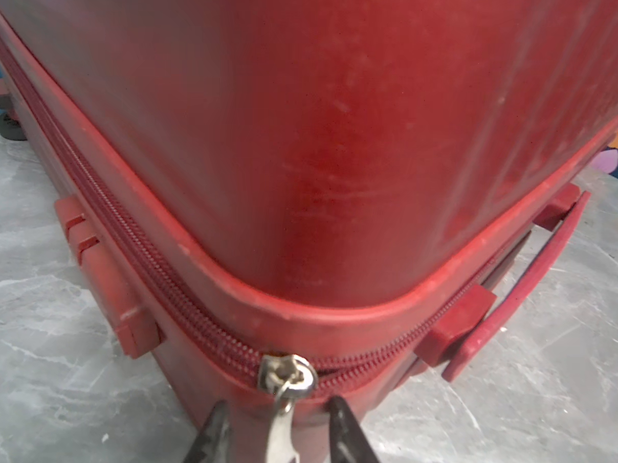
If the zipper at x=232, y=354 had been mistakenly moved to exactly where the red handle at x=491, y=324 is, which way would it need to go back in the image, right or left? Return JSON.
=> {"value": "left"}
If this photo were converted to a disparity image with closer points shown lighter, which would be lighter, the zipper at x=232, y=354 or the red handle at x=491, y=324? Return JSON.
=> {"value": "the zipper"}
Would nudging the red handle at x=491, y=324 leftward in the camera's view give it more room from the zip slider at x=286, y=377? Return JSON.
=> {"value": "no"}
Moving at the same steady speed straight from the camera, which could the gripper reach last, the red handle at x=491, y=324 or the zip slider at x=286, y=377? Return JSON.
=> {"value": "the red handle"}
